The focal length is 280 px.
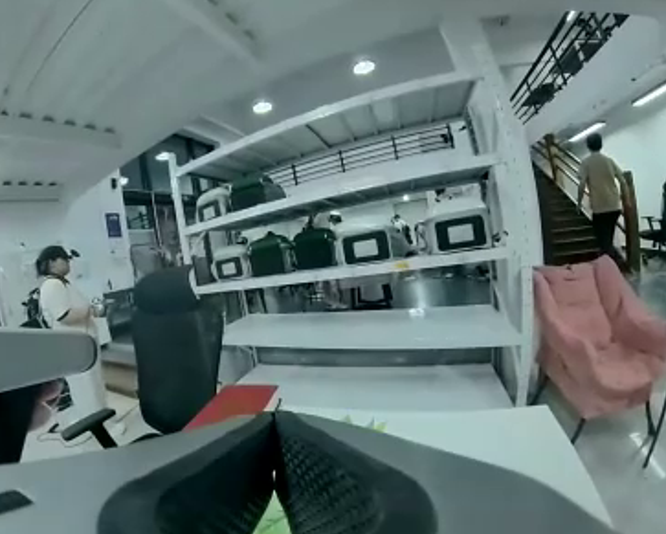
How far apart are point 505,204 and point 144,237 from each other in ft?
18.638

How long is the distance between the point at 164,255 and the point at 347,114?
513.1 centimetres

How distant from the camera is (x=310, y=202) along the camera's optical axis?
1.527 m

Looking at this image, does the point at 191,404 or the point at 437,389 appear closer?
the point at 191,404

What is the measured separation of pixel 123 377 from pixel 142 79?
3.207 meters

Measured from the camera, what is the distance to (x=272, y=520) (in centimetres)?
33.7

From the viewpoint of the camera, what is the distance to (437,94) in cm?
136.0

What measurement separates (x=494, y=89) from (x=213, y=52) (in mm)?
2056

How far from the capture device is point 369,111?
1.452m

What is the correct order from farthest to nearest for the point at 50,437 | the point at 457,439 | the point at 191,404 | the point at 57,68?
the point at 50,437 → the point at 57,68 → the point at 191,404 → the point at 457,439

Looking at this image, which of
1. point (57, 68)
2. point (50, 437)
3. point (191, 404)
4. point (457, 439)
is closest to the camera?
point (457, 439)

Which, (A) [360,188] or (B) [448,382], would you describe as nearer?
(A) [360,188]

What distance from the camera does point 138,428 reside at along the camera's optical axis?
5.904 feet

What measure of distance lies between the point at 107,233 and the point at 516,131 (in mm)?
5397

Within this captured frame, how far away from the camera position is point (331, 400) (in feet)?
5.827

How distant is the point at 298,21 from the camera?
1.777 metres

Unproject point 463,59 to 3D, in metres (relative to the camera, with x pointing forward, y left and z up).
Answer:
(1.658, -0.962, 1.421)

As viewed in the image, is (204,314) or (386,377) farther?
(386,377)

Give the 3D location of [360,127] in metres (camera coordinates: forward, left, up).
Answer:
(1.709, -0.199, 0.893)

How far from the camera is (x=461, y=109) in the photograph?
162.7 centimetres

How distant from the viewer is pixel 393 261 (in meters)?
1.380

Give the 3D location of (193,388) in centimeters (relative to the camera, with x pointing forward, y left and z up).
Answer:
(88.9, 50.6, -45.8)

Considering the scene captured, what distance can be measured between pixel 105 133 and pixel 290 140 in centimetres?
243.8
